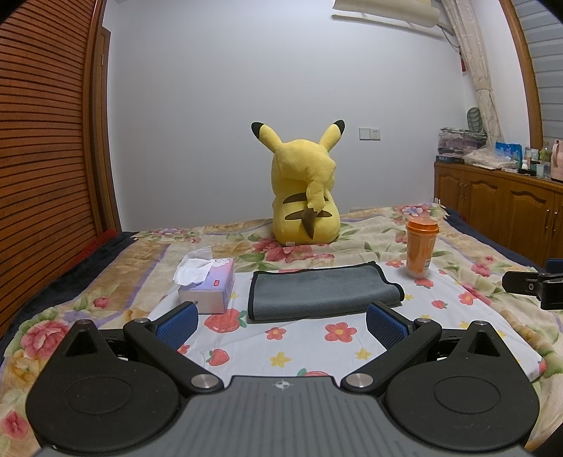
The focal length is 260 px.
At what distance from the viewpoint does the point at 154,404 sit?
0.152 feet

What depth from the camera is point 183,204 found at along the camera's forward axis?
5.913 feet

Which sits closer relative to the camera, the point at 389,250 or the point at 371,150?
the point at 389,250

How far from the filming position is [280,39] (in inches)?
57.41

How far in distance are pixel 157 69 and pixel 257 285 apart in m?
1.846

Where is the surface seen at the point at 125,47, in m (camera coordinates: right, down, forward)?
(-1.239, -1.532, 1.323)

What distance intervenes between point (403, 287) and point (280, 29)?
1894mm

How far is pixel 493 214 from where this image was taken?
4.055ft

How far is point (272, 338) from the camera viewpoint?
0.412 meters

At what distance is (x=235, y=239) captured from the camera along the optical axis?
0.987 meters

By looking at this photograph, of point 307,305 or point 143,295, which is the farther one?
point 143,295

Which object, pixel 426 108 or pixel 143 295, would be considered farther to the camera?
pixel 426 108

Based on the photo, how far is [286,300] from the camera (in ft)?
1.583

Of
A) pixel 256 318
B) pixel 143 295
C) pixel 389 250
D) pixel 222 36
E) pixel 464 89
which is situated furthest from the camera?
pixel 464 89

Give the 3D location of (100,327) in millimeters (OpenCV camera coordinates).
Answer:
(-372, 171, 415)

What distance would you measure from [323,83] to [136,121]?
1390 millimetres

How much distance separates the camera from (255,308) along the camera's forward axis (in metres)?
0.453

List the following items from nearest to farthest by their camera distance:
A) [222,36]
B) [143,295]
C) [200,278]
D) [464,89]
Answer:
1. [200,278]
2. [143,295]
3. [222,36]
4. [464,89]

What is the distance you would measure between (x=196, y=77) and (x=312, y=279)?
5.559 ft

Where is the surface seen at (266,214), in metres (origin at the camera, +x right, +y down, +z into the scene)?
(-0.127, -0.207, 1.884)

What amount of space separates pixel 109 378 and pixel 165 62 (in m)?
2.100

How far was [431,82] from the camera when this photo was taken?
1588 mm

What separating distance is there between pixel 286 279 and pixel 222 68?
1647 mm
